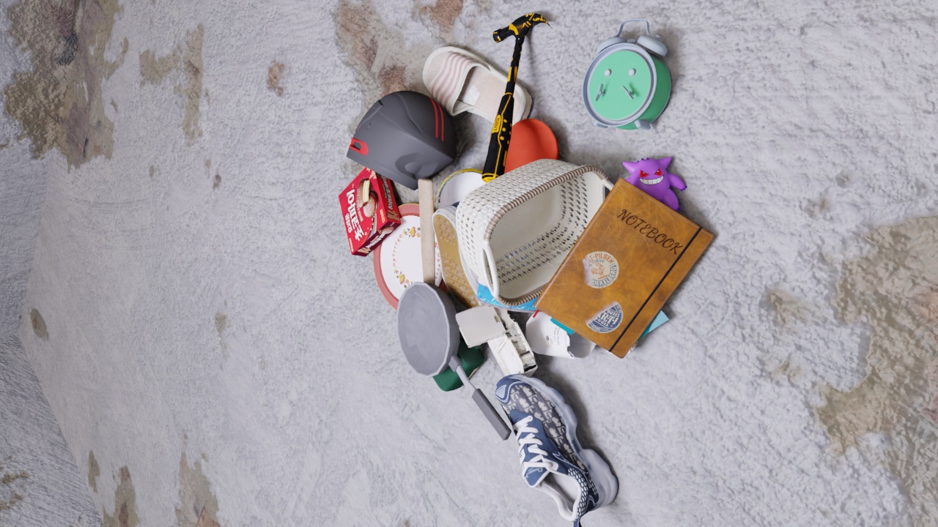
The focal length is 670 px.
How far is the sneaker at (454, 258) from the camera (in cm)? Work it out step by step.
Edge pixels: (443, 207), (467, 308)
Physical size across the view ≈ 18.6 cm
Size in the image = √((467 − 443)² + (308 − 207)²) = 104 px
Depth = focal length × physical size / size in the image = 670 × 18.6 / 104 = 119.8 cm
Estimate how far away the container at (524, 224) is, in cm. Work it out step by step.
Edge pixels: (593, 166), (500, 306)
Physical size across the view ≈ 26.0 cm
Size in the image = √((593 − 500)² + (306 − 166)²) = 168 px
Depth = focal length × physical size / size in the image = 670 × 26.0 / 168 = 103.7 cm
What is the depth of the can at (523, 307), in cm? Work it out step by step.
Edge pixels: (475, 292), (535, 305)
Physical size across the view ≈ 10.3 cm
Size in the image = √((535 − 475)² + (305 − 292)²) = 61 px
Depth = focal length × physical size / size in the image = 670 × 10.3 / 61 = 113.1 cm
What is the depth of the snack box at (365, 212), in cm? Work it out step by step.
Edge pixels: (361, 170), (378, 244)
Physical size across the view ≈ 16.0 cm
Size in the image = √((378 − 361)² + (244 − 170)²) = 76 px
Depth = focal length × physical size / size in the image = 670 × 16.0 / 76 = 141.1 cm
